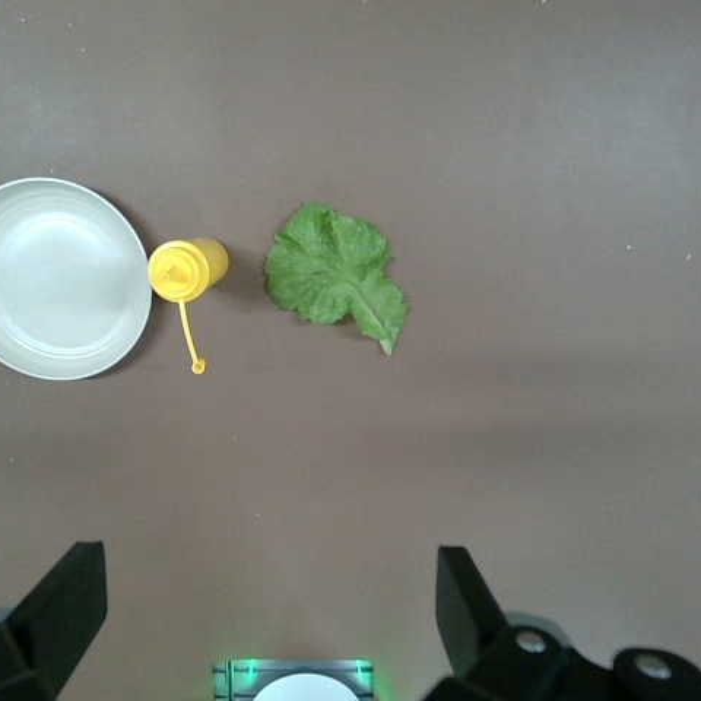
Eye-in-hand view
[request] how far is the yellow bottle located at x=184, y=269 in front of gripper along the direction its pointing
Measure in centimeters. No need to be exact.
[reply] 27 centimeters forward.
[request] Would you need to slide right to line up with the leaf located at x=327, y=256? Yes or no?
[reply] Yes.
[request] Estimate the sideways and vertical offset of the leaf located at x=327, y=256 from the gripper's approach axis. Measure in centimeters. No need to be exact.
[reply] The gripper should go 3 centimeters right and 11 centimeters up.
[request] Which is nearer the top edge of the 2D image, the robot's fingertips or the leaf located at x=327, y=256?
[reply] The leaf located at x=327, y=256 is nearer the top of the 2D image than the robot's fingertips.
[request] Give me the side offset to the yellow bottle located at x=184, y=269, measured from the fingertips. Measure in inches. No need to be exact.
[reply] Close to 3 inches left.
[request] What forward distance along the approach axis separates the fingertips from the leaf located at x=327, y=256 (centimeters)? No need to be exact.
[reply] Roughly 41 centimeters.
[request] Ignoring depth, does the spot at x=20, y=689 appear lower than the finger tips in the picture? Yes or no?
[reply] Yes.
